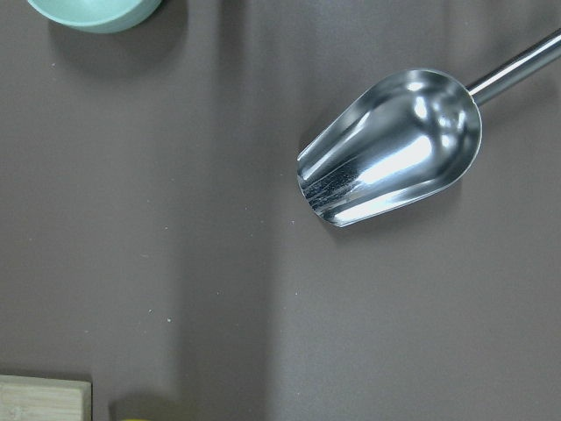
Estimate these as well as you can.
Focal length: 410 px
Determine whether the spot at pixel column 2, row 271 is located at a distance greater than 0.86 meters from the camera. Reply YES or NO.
NO
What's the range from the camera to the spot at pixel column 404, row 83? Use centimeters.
31.4 centimeters
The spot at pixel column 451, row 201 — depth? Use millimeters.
340 millimeters
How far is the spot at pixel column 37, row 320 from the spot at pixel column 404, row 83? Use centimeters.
38.6 centimeters
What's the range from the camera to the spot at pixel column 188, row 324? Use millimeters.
363 millimeters
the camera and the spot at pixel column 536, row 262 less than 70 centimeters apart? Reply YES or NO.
YES
